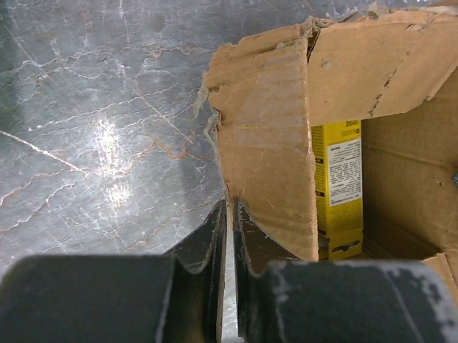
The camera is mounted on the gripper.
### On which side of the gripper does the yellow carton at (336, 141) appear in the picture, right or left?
right

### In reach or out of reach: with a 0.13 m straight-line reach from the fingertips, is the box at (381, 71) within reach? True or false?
true

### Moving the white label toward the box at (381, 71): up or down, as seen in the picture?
up

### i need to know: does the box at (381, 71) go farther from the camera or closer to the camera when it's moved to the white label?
farther

